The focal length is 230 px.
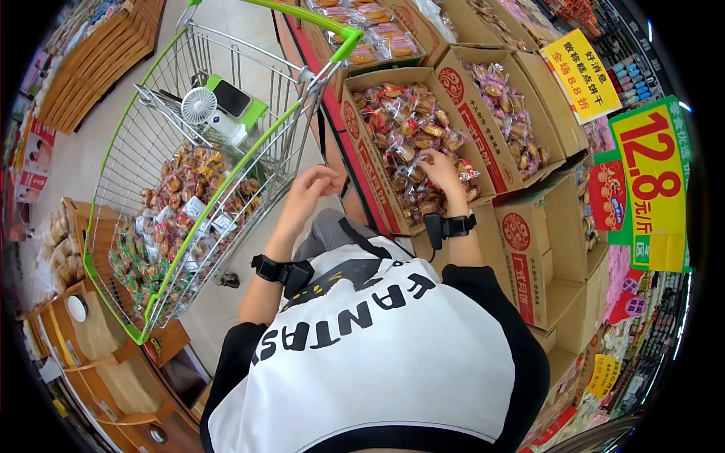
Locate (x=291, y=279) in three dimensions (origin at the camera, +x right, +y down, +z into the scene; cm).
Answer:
(-9.4, 10.1, 34.9)

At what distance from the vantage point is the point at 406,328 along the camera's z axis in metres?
0.189

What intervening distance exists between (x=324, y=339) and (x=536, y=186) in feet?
2.150

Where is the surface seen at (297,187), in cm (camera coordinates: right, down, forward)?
(-8.2, -4.2, 34.9)

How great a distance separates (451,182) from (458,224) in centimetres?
8.0

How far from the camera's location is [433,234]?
0.421 m

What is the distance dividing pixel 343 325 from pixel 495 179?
509mm

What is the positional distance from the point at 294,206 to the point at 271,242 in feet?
0.217

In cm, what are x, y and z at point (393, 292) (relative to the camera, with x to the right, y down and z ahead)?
(4.5, 8.0, 23.0)

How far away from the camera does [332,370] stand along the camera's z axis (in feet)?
0.567

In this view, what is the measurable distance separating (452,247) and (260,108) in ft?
1.882

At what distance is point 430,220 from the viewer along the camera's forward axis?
0.420 m

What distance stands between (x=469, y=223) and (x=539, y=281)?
0.316 m

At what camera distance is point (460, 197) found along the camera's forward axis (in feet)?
1.256

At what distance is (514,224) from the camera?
1.615ft

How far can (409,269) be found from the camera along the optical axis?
26.3cm

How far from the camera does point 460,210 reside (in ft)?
1.246

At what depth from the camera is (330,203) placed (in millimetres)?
1354
